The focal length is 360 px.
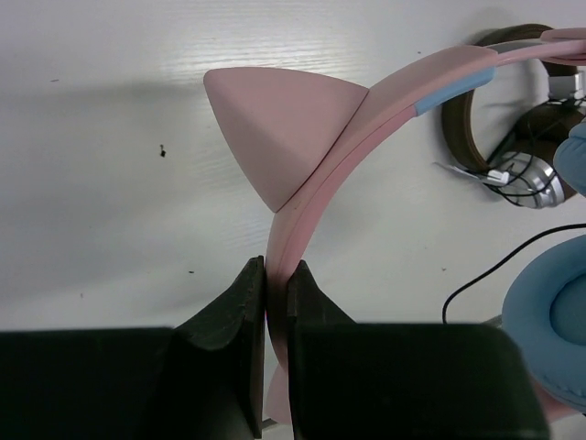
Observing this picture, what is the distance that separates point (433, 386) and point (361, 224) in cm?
33.1

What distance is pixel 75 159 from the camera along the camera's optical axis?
0.242m

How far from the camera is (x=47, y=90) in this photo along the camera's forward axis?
22.4 centimetres

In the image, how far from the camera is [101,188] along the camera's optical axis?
0.254 metres

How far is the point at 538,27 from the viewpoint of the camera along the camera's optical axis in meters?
0.324

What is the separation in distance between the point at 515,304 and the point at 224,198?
212mm

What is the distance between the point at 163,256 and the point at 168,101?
0.119 m

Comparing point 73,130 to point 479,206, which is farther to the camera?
point 479,206

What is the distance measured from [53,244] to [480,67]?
0.915 feet

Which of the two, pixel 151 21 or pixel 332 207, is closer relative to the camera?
pixel 151 21

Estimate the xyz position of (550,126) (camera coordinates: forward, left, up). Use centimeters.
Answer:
(35.6, -25.5, 9.5)

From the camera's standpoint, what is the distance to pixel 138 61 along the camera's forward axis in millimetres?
238

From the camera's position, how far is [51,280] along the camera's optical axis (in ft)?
0.855

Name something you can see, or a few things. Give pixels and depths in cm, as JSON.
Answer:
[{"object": "light-blue ear cup", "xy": [549, 316], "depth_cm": 16.8}, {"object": "pink headband", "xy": [366, 120], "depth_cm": 10.2}]

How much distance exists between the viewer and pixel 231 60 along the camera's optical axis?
261mm

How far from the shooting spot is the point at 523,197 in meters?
0.375

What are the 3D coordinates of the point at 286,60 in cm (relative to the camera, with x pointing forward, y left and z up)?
(27.7, 0.8, 12.4)

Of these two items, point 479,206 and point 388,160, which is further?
point 479,206
